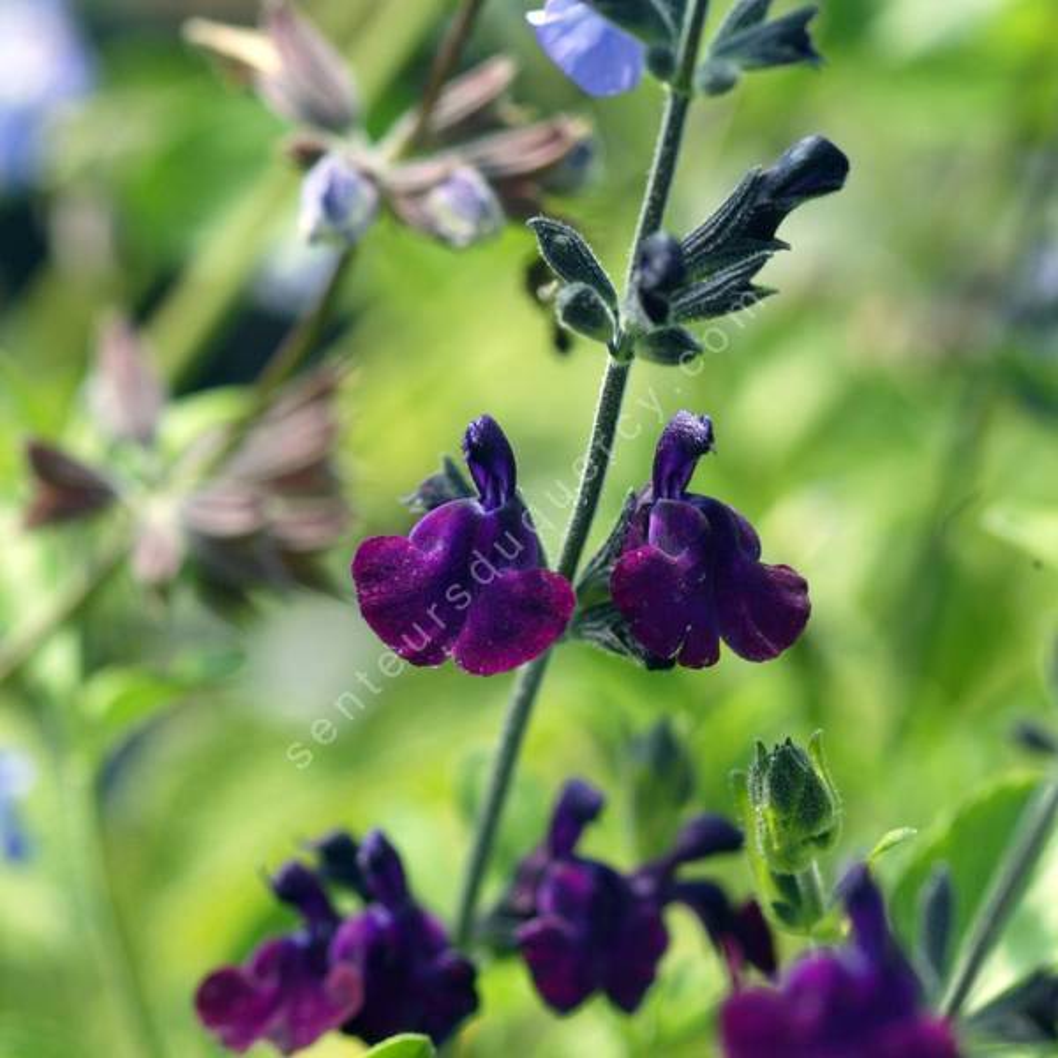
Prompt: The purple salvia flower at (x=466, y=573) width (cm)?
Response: 2.1 cm

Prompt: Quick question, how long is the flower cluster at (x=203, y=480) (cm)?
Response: 4.2 cm

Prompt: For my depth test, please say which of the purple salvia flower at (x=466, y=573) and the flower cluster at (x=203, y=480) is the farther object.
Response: the flower cluster

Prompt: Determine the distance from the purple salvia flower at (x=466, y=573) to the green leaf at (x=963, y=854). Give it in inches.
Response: 2.8 in

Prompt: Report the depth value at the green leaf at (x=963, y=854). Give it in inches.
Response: 11.8 in

